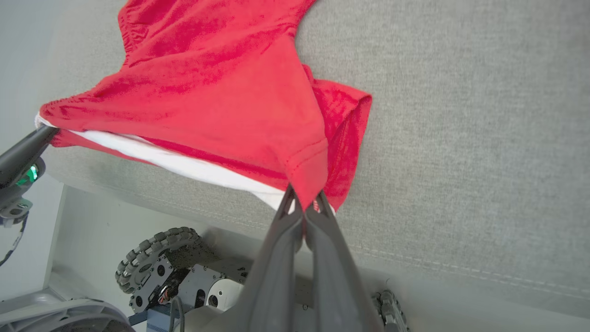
From the viewpoint of this photo, pixel 443,221 is 15 cm away.
Seen from the camera, the garment located at 221,92 lies at a depth of 21 cm.
Of pixel 188,26 and pixel 518,196, nearest the camera position is pixel 518,196.
Looking through the camera, pixel 258,121 is about 19 cm away.
For pixel 209,81 versus pixel 430,185, closer to the camera is pixel 430,185.
Pixel 40,144 sits 22 cm from the camera.
Taking depth into account, pixel 443,221 and the garment located at 221,92 are 21 cm apart.
Straight-line distance, pixel 209,81 to pixel 518,196: 26 cm.
